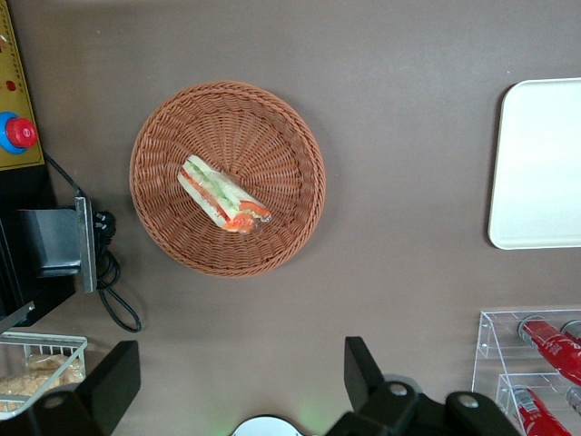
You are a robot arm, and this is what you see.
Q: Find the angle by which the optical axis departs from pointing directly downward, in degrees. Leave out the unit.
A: 15
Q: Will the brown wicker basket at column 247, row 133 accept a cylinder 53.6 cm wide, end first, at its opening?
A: no
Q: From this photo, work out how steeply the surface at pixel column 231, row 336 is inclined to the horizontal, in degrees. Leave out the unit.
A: 0
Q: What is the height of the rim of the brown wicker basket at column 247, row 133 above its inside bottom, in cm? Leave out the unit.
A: 4.0
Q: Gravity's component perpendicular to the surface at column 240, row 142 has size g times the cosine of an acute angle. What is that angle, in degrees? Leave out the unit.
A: 5
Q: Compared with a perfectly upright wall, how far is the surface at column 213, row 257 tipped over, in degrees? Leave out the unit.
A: 37
